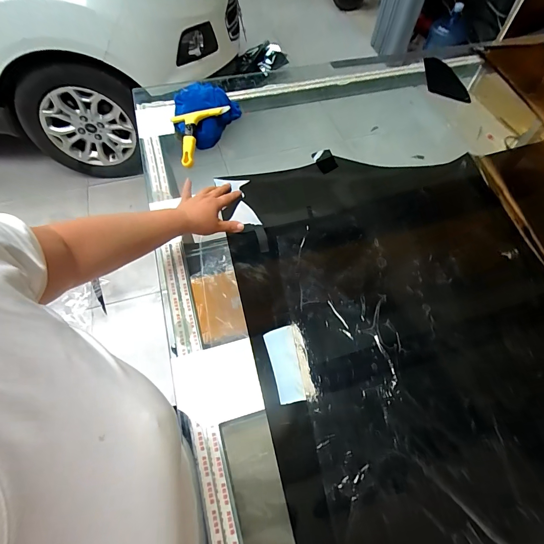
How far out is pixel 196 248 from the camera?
1.058m

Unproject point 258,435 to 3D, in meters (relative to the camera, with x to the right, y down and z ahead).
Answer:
(-0.029, 0.358, 0.728)

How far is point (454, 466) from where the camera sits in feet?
1.388

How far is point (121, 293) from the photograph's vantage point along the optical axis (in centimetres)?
157.3

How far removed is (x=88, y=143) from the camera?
5.693 feet

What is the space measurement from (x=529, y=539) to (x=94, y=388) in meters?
0.511

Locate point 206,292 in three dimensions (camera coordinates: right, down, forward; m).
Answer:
(-0.187, 0.059, 0.947)

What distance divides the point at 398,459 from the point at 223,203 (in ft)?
1.577

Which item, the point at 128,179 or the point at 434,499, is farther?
the point at 128,179

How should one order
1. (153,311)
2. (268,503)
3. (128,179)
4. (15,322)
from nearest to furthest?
(15,322) < (268,503) < (153,311) < (128,179)

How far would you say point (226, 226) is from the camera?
1.959ft

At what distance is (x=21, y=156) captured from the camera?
1906 mm

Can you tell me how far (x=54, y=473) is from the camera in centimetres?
19.8

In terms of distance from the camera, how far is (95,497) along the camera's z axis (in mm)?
213

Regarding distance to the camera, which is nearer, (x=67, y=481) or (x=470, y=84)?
(x=67, y=481)

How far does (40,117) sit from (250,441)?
175.2cm

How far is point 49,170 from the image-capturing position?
193.9 centimetres

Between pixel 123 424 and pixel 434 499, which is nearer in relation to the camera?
pixel 123 424

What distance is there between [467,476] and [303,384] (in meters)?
0.228

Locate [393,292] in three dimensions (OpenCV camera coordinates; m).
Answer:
(0.322, 0.054, 0.885)

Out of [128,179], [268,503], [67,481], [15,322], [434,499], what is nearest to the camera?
[67,481]

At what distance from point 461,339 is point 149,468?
1.678 ft

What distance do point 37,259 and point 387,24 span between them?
2825mm
